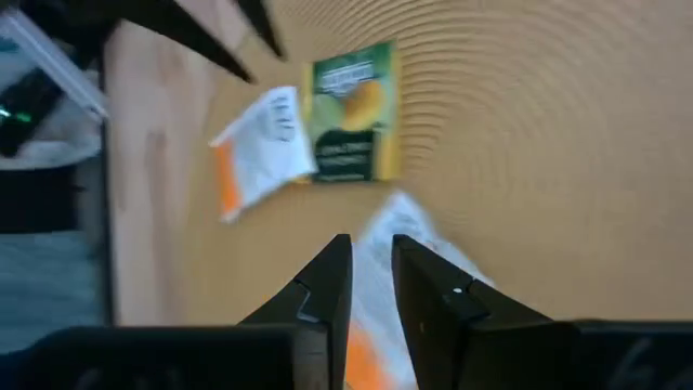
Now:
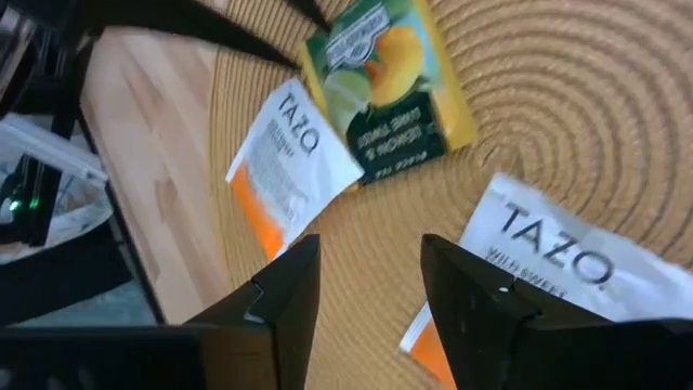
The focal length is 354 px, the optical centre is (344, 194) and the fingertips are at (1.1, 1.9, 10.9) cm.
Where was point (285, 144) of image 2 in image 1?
[268, 131]
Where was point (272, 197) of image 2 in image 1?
[244, 167]
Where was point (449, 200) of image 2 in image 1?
[368, 211]
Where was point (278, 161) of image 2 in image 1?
[258, 142]
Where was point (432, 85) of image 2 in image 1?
[383, 130]
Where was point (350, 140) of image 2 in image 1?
[316, 146]
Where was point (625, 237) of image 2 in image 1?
[462, 251]
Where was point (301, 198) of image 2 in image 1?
[265, 176]
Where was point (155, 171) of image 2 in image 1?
[152, 124]
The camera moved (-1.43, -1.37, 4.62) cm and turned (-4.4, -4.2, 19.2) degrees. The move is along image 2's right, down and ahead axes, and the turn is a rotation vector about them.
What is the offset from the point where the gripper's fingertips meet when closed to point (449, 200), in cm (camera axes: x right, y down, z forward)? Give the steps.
Match in image 1: (368, 211)
Lens distortion: small
Corrected for the turn = (368, 211) rotated by (4.4, 4.2, -19.2) degrees = (394, 171)
Shift in x = 394 - 449 = -55 px
Pixels from centre = 394 - 344 = 50 px
Depth = (focal length * move right - pixels from centre * move ahead) / shift = (354 * (-1.43) - 50 * 4.62) / (-55) = (-506.22 - 231) / (-55) = -737.22 / (-55) = 13.4 cm
Right of the camera = (x - centre x) * depth / focal length = (449 - 344) * 13.4 / 354 = 4.0 cm
Down from the camera = (y - centre y) * depth / focal length = (200 - 194) * 13.4 / 354 = 0.2 cm
Offset = (right, down, depth) - fingertips = (4.0, 0.2, 13.4) - (1.1, 1.9, 10.9) = (2.9, -1.7, 2.5) cm
If I closed now, would that point be between the fingertips? no
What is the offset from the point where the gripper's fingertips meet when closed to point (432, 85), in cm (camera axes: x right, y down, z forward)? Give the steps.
Match in image 1: (383, 130)
Lens distortion: small
Corrected for the turn = (383, 130) rotated by (4.4, 4.2, -19.2) degrees = (381, 87)
Shift in x = 381 - 432 = -51 px
Pixels from centre = 381 - 344 = 37 px
Depth = (focal length * move right - pixels from centre * move ahead) / shift = (354 * (-1.43) - 37 * 4.62) / (-51) = (-506.22 - 170.94) / (-51) = -677.16 / (-51) = 13.3 cm
Right of the camera = (x - centre x) * depth / focal length = (432 - 344) * 13.3 / 354 = 3.3 cm
Down from the camera = (y - centre y) * depth / focal length = (85 - 194) * 13.3 / 354 = -4.1 cm
Offset = (right, down, depth) - fingertips = (3.3, -4.1, 13.3) - (1.1, 1.9, 10.9) = (2.2, -6.0, 2.4) cm
If I closed now, would that point be between the fingertips? no
